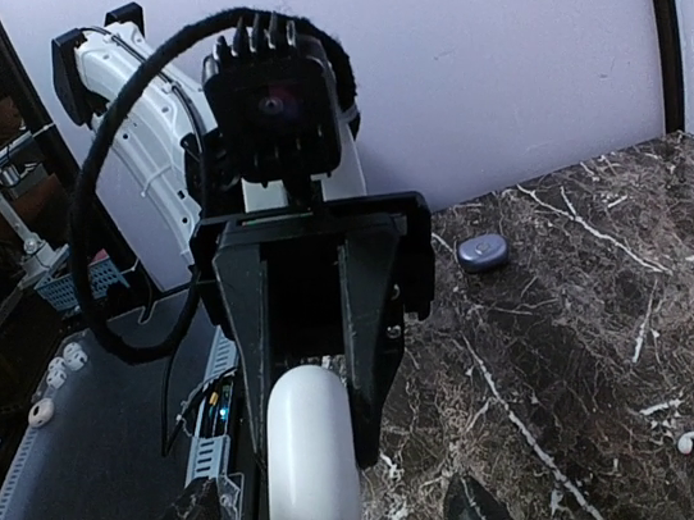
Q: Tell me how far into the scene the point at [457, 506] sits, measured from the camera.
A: Around 3.3 inches.
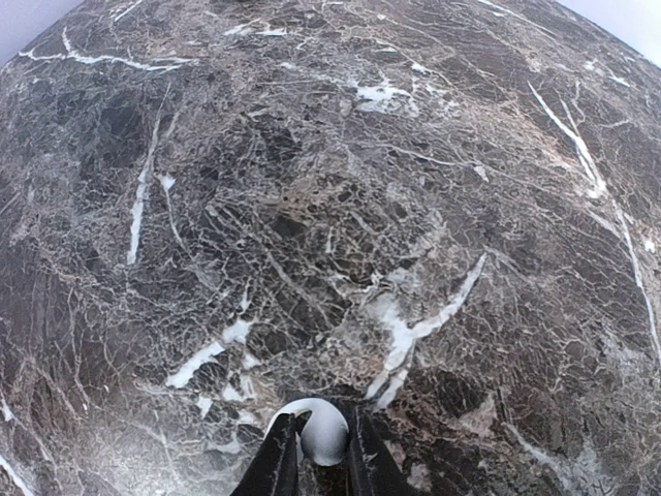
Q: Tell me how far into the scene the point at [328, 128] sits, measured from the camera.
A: Around 6.2 inches.
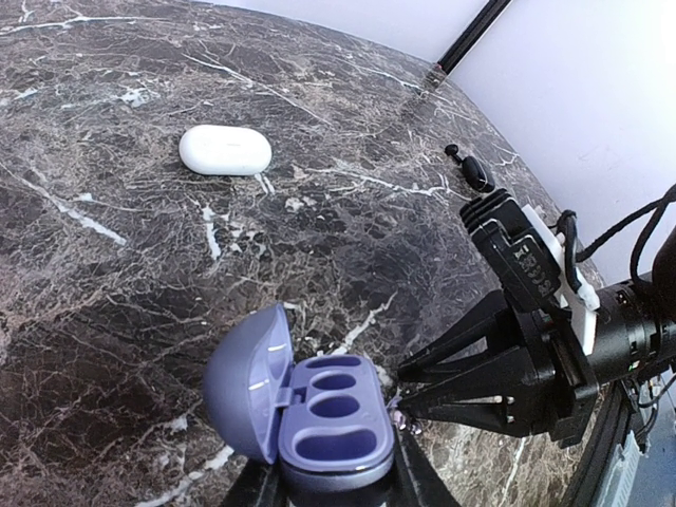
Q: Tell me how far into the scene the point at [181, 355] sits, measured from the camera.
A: Around 6.5 inches.
